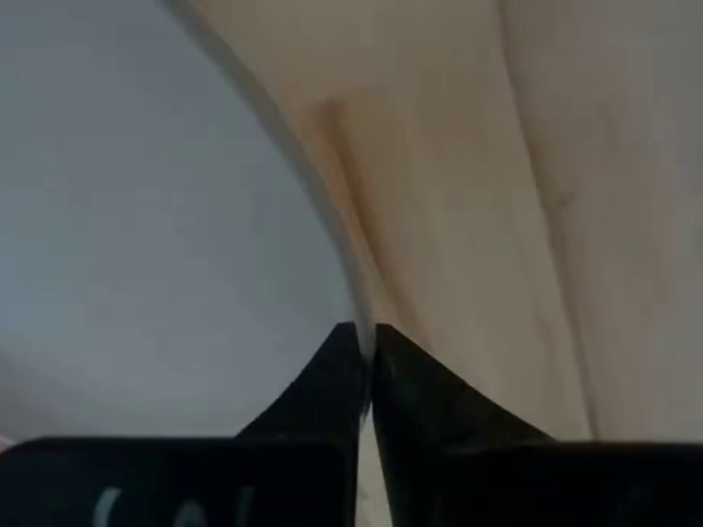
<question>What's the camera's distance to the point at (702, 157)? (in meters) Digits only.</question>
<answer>0.183</answer>
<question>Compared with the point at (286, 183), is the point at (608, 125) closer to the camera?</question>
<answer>No</answer>
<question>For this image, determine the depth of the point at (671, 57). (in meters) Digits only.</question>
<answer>0.174</answer>
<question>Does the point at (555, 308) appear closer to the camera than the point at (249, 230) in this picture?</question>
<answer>No</answer>
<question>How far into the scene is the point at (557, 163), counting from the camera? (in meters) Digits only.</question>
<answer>0.193</answer>
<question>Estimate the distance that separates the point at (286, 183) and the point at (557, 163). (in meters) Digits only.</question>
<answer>0.124</answer>
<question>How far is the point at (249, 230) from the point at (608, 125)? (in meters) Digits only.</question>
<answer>0.146</answer>
